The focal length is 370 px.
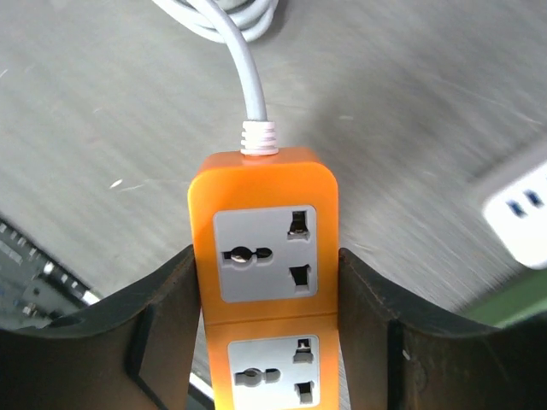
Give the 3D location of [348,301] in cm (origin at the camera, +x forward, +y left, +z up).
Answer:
(11.4, -2.3, -3.0)

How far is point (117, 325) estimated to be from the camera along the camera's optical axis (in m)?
0.069

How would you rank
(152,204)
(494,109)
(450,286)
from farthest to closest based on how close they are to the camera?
(152,204), (450,286), (494,109)

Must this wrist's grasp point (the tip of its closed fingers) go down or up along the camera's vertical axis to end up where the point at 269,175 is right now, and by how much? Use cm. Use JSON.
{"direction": "up", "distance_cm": 2.9}

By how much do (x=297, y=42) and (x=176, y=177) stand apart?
121mm

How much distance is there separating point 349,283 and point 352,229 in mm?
139

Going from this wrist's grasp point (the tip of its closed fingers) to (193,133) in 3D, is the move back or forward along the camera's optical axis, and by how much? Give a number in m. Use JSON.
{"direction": "forward", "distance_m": 0.101}

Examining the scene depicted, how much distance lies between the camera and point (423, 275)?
0.815 ft

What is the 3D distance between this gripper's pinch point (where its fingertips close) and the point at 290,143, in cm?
10.8

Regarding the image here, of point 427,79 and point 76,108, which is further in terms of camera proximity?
point 76,108

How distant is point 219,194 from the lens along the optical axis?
11.7 centimetres

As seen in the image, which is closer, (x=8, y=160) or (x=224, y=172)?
(x=224, y=172)

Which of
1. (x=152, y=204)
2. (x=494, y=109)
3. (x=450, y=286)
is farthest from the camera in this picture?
(x=152, y=204)

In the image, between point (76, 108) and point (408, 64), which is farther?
point (76, 108)

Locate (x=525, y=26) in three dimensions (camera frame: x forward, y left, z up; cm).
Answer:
(19.4, -13.3, 9.4)

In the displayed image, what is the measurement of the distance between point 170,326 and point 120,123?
20.1cm

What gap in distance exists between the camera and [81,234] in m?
0.297

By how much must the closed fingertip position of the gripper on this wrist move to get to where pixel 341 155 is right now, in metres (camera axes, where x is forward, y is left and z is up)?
(0.085, -0.045, 0.052)

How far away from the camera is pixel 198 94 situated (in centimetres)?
24.1

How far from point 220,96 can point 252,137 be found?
0.124m

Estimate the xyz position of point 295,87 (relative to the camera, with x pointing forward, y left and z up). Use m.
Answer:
(0.227, -0.013, 0.072)

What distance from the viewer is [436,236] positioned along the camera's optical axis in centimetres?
23.8

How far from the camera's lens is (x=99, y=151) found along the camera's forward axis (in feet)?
0.884

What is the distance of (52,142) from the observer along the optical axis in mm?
275

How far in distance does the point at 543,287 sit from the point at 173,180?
24.4 cm

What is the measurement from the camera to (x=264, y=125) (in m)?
0.126

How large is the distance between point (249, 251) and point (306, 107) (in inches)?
5.25
